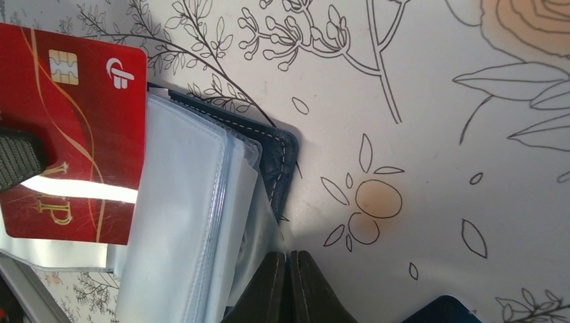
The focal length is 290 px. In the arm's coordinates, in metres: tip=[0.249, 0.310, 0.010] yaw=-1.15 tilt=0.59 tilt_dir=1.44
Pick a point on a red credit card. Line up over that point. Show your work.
Red credit card: at (74, 79)
Spot straight below the gripper: (296, 263)
Offset right in the picture: about -0.075 m
Offset up in the picture: about 0.064 m
Picture right, in the arm's axes = (cos(yaw), sin(yaw)) = (cos(-1.15), sin(-1.15)) = (0.408, -0.913)
Picture up, in the arm's axes = (-sin(yaw), cos(yaw)) = (0.913, 0.408)
Move = offset right * picture right + offset up * picture up = -0.075 * (0.408, -0.913) + 0.064 * (0.913, 0.408) = (0.028, 0.095) m
New position = tip + move = (0.249, 0.310) + (0.028, 0.095) = (0.277, 0.405) m
Distance to move = sqrt(0.028^2 + 0.095^2) = 0.099 m
Lined up to begin with (within 0.02 m)? 0.099 >= 0.02, so no
